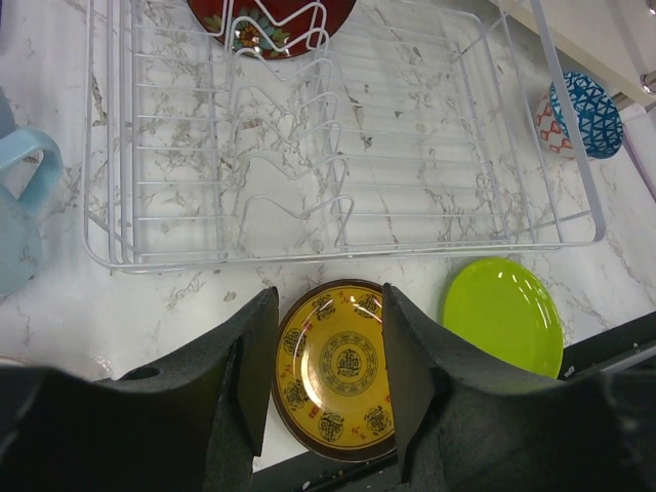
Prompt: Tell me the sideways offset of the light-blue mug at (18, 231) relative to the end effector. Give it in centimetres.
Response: 18.3cm to the left.

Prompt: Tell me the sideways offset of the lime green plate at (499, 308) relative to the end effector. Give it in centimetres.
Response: 17.8cm to the right.

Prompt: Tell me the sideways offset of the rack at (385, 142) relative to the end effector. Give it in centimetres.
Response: 5.9cm to the right.

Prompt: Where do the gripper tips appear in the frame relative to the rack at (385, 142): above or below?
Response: Below.

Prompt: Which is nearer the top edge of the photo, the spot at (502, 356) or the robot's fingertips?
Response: The robot's fingertips.

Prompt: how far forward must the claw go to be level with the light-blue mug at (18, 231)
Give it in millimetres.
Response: Approx. 75mm.

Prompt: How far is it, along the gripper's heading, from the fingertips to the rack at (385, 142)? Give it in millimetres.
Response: Approx. 284mm.

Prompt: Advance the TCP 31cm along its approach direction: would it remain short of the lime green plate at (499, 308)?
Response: No.

